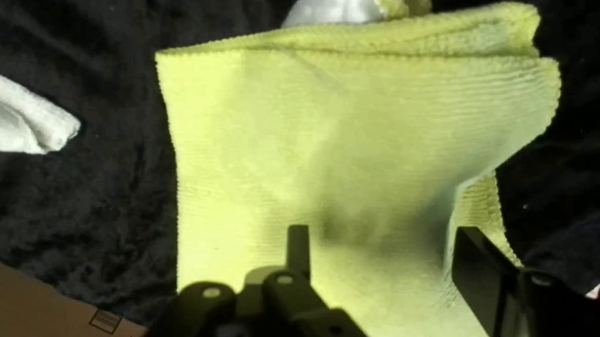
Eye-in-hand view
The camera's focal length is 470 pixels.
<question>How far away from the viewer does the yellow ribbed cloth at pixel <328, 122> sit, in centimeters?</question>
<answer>Approx. 15.2 centimeters.</answer>
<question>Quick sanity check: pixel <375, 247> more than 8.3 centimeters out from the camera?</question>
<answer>Yes.</answer>
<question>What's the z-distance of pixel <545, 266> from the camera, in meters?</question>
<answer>Approx. 0.211 meters.</answer>
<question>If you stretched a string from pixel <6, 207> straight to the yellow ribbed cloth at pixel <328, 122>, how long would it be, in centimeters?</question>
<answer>Approx. 18.4 centimeters.</answer>
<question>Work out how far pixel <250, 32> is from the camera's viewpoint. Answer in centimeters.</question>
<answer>Approx. 17.7 centimeters.</answer>
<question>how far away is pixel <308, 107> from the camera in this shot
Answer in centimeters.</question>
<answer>Approx. 15.2 centimeters.</answer>
